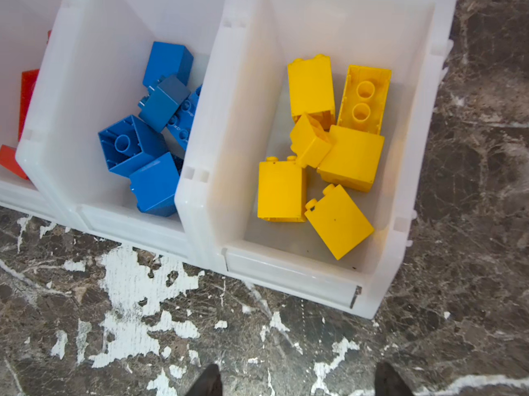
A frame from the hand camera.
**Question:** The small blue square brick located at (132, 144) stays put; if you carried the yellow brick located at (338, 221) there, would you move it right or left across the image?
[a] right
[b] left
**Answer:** [b] left

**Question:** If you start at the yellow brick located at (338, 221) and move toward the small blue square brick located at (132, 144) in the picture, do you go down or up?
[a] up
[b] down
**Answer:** [a] up

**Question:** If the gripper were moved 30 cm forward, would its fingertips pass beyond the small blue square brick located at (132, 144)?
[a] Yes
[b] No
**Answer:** [a] Yes

